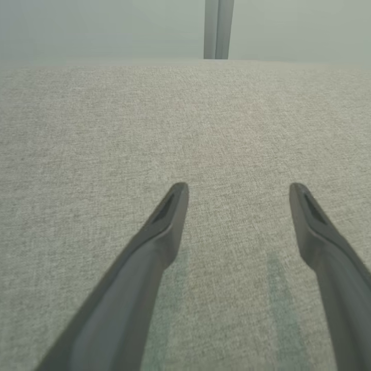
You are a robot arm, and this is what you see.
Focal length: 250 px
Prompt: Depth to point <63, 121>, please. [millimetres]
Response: The depth is 194 mm.

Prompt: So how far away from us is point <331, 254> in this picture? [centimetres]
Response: I'd say 7.0 cm.

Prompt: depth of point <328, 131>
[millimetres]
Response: It's about 191 mm away.

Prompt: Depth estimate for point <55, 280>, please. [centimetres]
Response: About 11.8 cm from the camera.

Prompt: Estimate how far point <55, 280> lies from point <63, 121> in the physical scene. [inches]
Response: That's roughly 4.7 in.

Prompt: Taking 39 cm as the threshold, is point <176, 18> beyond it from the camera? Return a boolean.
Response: True

